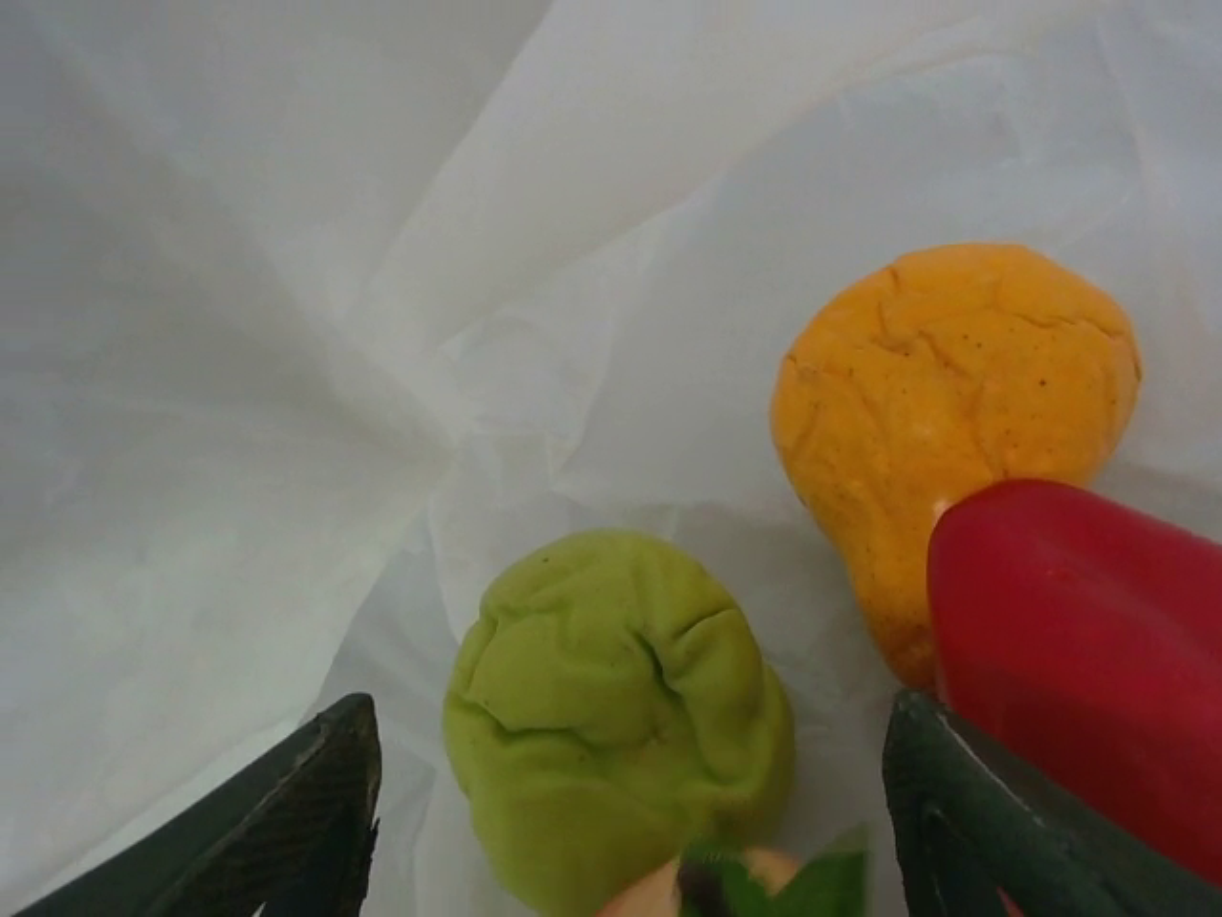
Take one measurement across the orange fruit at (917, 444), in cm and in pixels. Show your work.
Actual span ≈ 6.7 cm
Edge pixels: (837, 550), (1055, 263)
Apparent span = sqrt((1055 - 837)^2 + (550 - 263)^2) = 360 px
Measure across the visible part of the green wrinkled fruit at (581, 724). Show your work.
Actual span ≈ 5.9 cm
Edge pixels: (457, 779), (758, 647)
Apparent span = sqrt((758 - 457)^2 + (779 - 647)^2) = 329 px
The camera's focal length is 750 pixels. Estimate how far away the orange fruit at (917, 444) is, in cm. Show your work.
Depth = focal length * actual span / apparent span = 750 * 6.7 / 360 = 14.0 cm
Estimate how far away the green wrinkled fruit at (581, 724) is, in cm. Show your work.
Depth = focal length * actual span / apparent span = 750 * 5.9 / 329 = 13.4 cm
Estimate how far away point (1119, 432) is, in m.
0.13
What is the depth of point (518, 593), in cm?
14.0
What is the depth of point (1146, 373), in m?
0.17
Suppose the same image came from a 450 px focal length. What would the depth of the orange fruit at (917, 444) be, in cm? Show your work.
Depth = focal length * actual span / apparent span = 450 * 6.7 / 360 = 8.4 cm
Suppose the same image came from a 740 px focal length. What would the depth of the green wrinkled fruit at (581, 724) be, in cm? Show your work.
Depth = focal length * actual span / apparent span = 740 * 5.9 / 329 = 13.3 cm
